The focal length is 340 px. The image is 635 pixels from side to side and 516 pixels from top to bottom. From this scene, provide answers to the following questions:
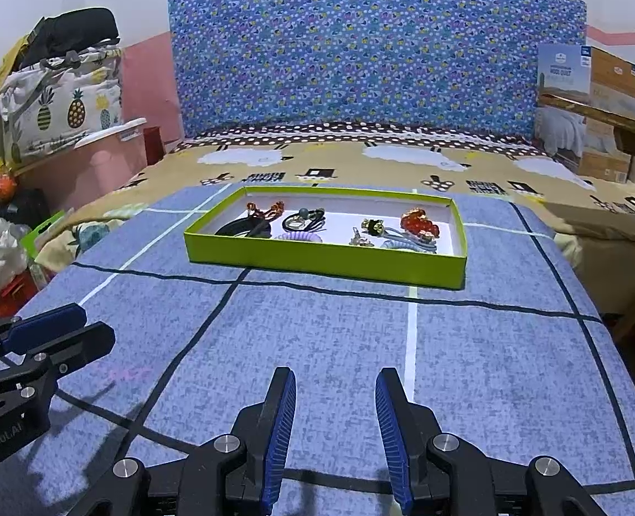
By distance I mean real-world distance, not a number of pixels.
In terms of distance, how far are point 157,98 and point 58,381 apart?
5.438ft

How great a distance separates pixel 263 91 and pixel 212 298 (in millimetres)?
1393

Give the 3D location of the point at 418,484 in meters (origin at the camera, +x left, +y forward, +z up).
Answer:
(-0.022, 0.061, -0.050)

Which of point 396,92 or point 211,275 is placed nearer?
point 211,275

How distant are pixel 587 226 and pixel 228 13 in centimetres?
159.1

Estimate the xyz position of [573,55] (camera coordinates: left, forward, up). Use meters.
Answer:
(-0.928, 0.833, 0.798)

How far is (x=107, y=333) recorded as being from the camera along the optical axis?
0.15m

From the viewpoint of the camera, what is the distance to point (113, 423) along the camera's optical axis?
168mm

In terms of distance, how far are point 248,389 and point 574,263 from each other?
0.65m

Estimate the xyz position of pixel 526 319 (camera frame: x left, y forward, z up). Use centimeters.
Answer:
(-17.1, 23.9, -4.7)

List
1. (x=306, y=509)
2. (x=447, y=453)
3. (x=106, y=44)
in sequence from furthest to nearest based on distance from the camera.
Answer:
1. (x=106, y=44)
2. (x=306, y=509)
3. (x=447, y=453)

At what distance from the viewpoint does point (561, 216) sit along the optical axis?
59.9 centimetres

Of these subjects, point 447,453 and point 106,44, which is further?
point 106,44

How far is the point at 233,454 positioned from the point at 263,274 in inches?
9.96

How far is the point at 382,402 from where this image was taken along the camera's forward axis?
0.334ft

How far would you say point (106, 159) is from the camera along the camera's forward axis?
3.240 feet

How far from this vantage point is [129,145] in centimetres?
110.9

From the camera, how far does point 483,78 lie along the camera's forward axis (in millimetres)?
1229

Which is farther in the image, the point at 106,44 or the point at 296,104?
the point at 296,104

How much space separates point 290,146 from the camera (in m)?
1.18

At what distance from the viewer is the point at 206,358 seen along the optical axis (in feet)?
0.73

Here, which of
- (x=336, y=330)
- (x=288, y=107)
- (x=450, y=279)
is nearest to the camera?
(x=336, y=330)

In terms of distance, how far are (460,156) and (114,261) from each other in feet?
3.47
